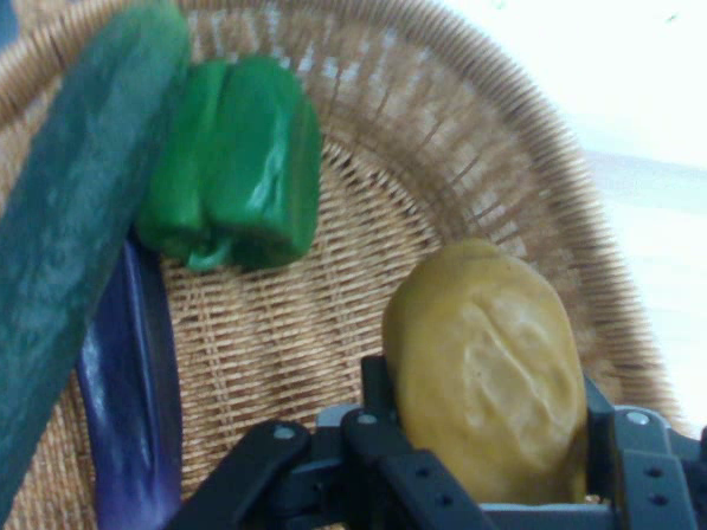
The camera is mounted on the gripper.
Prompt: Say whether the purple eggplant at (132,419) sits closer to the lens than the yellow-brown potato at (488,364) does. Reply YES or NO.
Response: NO

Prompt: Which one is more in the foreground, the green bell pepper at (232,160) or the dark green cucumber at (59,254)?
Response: the dark green cucumber

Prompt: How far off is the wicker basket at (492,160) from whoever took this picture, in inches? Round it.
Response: 12 in

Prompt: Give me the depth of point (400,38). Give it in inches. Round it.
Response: 11 in

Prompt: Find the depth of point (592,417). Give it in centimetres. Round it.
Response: 15 cm

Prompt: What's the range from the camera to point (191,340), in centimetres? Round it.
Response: 31 cm

